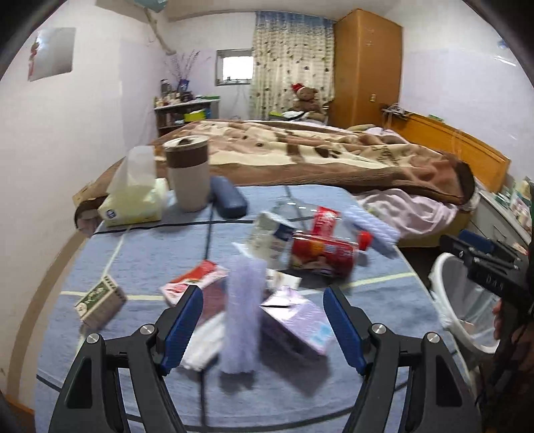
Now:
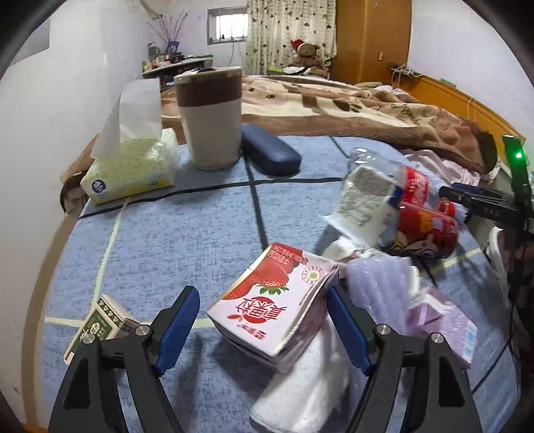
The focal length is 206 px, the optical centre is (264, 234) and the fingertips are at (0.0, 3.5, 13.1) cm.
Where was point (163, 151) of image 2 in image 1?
[155, 196]
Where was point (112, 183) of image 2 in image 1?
[120, 213]
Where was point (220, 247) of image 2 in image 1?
[179, 260]
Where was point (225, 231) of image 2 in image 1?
[185, 251]
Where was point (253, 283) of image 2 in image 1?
[185, 278]
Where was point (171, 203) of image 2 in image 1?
[157, 231]
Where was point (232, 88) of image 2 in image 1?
[201, 156]
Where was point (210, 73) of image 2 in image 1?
[187, 145]
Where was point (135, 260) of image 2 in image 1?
[129, 263]
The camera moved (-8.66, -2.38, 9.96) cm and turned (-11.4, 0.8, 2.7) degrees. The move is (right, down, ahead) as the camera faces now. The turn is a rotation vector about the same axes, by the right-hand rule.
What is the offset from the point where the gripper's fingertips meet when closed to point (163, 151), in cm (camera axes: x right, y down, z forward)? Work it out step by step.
Same point in image 1: (155, 196)
Lens distortion: too large to triangulate
Depth ≈ 21.6 cm
Right of the camera ≈ -12.5 cm
Down from the camera ≈ -10.1 cm
From the fingertips = (right, down, depth) - fingertips = (-12.5, -10.1, 21.6) - (0.0, 3.5, 13.1) = (-12.5, -13.6, 8.5) cm
Is that point where the fingertips would close? no
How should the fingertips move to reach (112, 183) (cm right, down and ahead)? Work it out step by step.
Same point in image 1: (120, 213)
Lens distortion: too large to triangulate
Depth ≈ 20.2 cm
Right of the camera ≈ -19.3 cm
Down from the camera ≈ -6.5 cm
From the fingertips = (right, down, depth) - fingertips = (-19.3, -6.5, 20.2) - (0.0, 3.5, 13.1) = (-19.3, -10.0, 7.1) cm
Is that point where the fingertips would close? no
